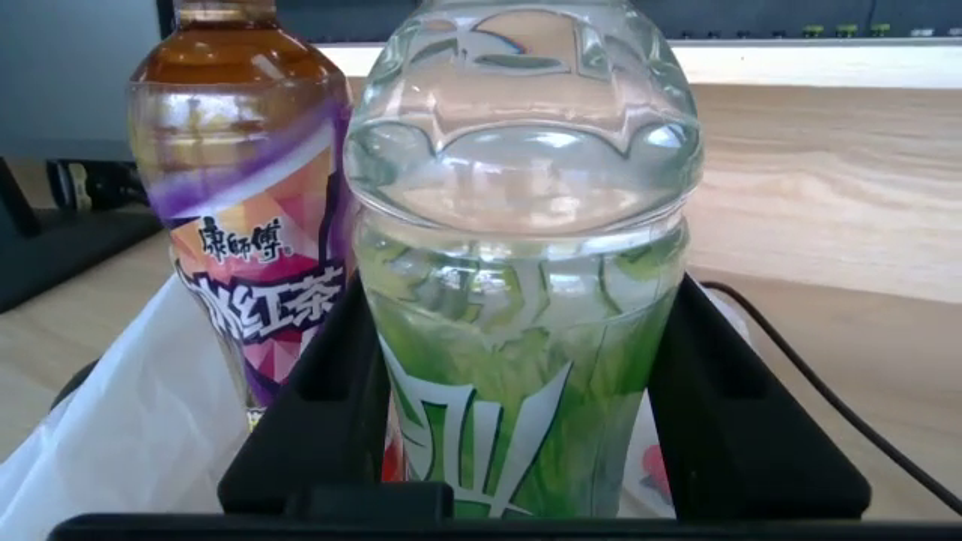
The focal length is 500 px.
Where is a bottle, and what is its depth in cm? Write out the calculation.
Position in the image: (238, 92)
Opposite edges: (154, 210), (349, 206)
Apparent span = sqrt((349 - 154)^2 + (210 - 206)^2) = 195 px
Real span ≈ 5.3 cm
Depth = focal length * real span / apparent span = 500 * 5.3 / 195 = 13.6 cm
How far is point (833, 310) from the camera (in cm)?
35.7
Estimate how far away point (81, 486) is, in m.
0.160
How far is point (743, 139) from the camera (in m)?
0.367
